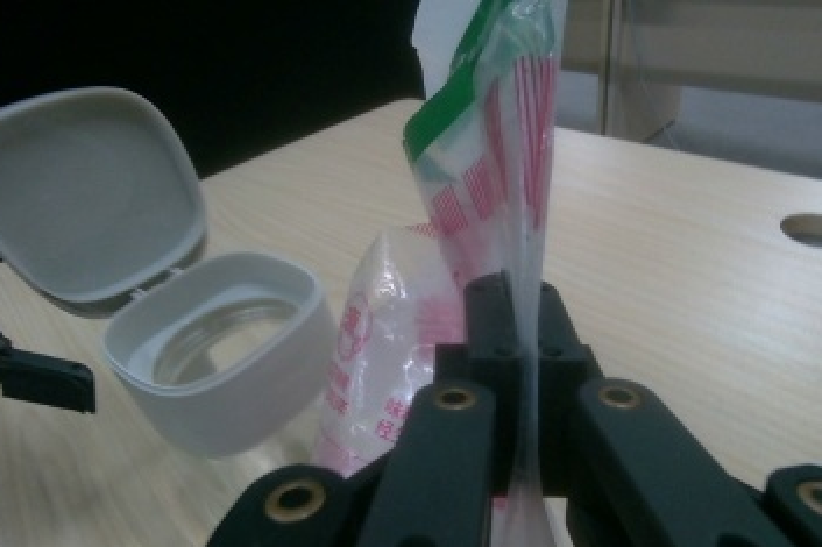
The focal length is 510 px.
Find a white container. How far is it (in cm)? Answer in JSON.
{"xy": [87, 208], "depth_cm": 19.3}
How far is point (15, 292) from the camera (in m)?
0.412
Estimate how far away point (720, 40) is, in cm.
137.6
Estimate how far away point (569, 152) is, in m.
0.508
